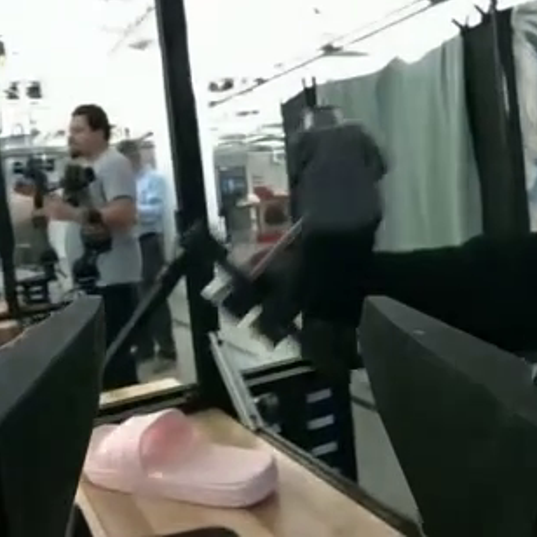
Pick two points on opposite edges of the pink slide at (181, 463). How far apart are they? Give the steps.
Real size ≈ 9.0 cm
Opposite edges: (176, 499), (189, 419)
Size in the image = √((189 − 176)² + (499 − 419)²) = 81 px
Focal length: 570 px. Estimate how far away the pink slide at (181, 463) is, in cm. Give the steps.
Distance from the camera = focal length × real size / size in the image = 570 × 9.0 / 81 = 63.3 cm
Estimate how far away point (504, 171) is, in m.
2.080
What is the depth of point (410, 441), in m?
0.088
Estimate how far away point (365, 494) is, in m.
0.542
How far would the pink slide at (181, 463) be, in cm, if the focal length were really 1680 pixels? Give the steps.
Distance from the camera = focal length × real size / size in the image = 1680 × 9.0 / 81 = 186.7 cm
